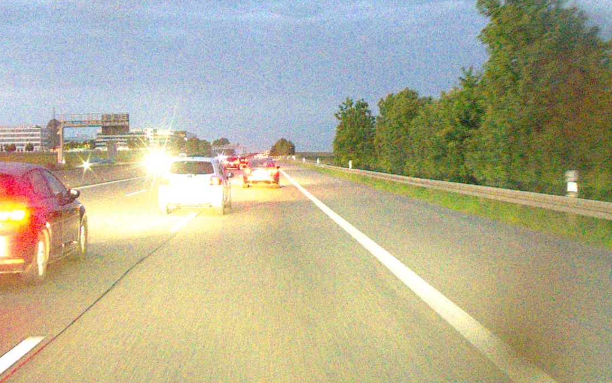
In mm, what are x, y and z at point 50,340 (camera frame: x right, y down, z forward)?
(-2149, 1192, 7675)

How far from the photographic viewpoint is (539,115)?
3125cm

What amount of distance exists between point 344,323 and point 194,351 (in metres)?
1.85

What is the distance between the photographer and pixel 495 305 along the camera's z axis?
9.80 m

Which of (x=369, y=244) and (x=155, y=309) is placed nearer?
(x=155, y=309)

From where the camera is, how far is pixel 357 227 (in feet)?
68.0

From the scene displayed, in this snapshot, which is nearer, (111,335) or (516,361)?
(516,361)

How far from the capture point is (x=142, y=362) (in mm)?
6915

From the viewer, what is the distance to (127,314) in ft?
29.9

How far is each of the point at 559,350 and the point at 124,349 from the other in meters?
3.52

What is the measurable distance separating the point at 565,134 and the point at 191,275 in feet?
70.9

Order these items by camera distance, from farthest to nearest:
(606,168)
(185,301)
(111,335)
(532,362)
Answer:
(606,168), (185,301), (111,335), (532,362)

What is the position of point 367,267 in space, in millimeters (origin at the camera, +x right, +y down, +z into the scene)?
(878, 1030, 13166)

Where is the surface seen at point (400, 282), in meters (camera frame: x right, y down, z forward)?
(1.20, 1.09, 11.63)

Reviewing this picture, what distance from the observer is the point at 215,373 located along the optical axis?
21.4 feet

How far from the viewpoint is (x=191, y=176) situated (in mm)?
22859

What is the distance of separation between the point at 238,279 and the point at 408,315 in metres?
3.09

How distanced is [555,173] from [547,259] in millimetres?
15677

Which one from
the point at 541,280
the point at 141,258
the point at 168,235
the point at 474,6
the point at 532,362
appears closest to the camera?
the point at 532,362

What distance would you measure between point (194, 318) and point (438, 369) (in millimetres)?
2969

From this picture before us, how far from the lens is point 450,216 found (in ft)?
82.3

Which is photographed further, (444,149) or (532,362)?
(444,149)

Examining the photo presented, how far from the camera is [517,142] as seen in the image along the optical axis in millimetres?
32434
